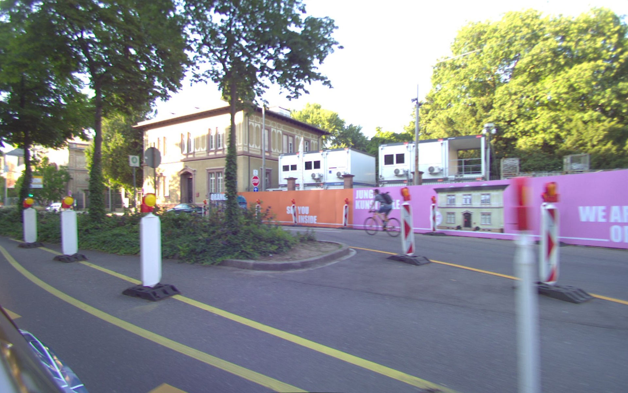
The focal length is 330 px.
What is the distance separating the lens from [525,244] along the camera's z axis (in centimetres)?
967

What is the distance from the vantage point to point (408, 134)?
3537 centimetres

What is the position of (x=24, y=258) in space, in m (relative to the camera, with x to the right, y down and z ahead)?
(-7.25, 1.56, 8.30)

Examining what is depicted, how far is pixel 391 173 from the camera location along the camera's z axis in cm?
2516

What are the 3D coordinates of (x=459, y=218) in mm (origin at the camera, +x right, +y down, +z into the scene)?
(5651, 837, 12281)

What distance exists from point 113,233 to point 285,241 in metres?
5.32

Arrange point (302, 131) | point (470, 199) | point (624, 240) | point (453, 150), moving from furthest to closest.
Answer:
1. point (302, 131)
2. point (453, 150)
3. point (470, 199)
4. point (624, 240)

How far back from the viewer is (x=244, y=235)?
749 cm

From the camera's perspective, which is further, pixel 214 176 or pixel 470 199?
pixel 214 176

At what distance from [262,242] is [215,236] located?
1.28 m

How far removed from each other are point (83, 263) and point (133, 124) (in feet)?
131

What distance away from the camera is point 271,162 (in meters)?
34.6

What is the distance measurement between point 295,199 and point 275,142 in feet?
58.3

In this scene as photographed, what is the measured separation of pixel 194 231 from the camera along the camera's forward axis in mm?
8315

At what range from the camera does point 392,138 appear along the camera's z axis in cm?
3380

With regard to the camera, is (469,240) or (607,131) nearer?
(469,240)

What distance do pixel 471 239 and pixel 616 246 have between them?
3.63 m

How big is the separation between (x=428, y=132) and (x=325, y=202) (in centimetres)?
3012

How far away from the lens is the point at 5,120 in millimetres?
13234

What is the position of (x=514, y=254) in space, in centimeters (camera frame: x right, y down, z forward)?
(464, 130, 737)

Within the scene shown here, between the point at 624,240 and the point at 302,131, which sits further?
the point at 302,131

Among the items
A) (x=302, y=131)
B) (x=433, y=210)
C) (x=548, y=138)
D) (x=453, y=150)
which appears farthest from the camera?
(x=302, y=131)

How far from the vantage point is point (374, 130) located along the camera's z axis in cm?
3510
